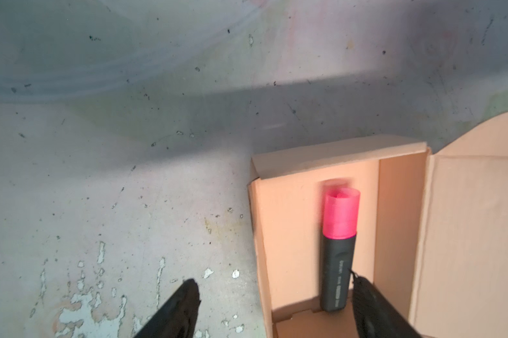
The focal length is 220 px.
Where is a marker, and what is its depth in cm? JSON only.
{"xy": [341, 202], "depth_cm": 17.7}
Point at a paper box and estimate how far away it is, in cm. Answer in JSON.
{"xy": [475, 239], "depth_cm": 13.5}
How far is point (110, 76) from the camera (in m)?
0.160
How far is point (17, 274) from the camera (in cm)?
16.1
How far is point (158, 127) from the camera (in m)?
0.168
